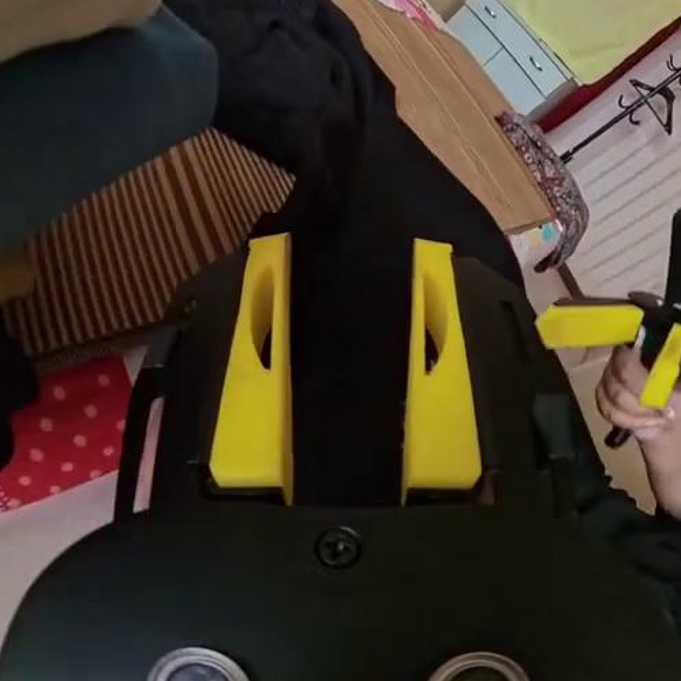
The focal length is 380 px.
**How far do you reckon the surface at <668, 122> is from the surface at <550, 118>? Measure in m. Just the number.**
1.05

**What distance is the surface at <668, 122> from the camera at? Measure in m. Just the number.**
2.03

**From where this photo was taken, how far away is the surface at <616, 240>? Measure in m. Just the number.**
2.90

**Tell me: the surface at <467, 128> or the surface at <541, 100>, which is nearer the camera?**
surface at <467, 128>

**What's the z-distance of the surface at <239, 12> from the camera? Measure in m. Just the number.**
0.48

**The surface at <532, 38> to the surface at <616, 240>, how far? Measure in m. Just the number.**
1.96

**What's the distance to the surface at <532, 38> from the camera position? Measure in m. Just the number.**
2.13

